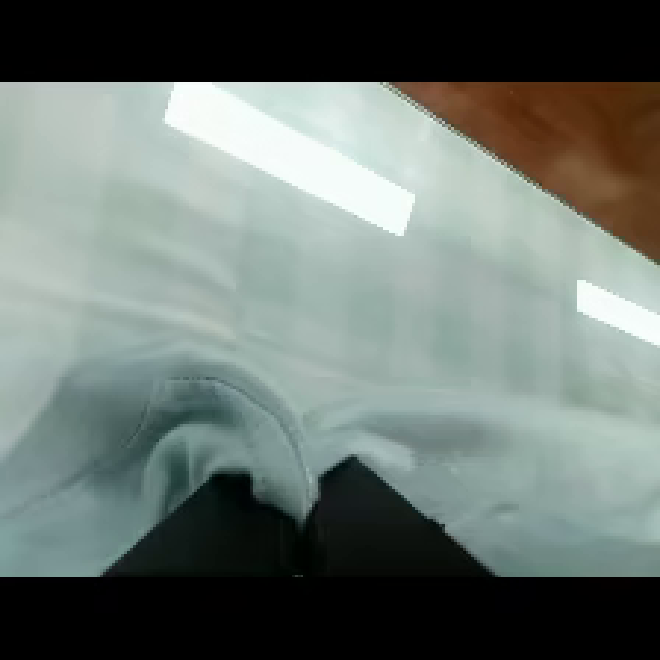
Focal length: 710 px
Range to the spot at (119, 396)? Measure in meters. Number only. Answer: 0.307
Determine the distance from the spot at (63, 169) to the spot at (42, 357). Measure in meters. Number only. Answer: 0.083
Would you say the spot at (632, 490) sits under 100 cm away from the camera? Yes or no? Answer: Yes
